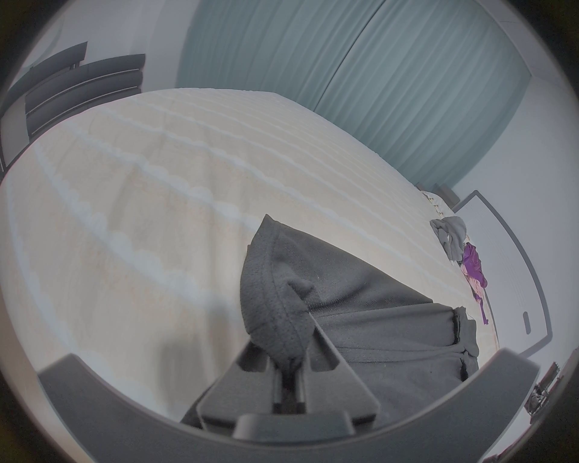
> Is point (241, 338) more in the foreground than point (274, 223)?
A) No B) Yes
B
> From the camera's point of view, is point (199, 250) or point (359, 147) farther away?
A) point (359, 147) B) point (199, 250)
A
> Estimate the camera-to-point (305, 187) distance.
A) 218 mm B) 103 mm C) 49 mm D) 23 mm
A
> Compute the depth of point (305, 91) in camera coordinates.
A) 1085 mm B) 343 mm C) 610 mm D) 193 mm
A
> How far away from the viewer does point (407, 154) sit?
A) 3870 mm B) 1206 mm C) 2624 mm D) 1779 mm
B
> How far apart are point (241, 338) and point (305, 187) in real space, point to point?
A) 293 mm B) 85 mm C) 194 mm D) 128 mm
C
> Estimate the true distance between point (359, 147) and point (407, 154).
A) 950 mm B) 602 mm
A
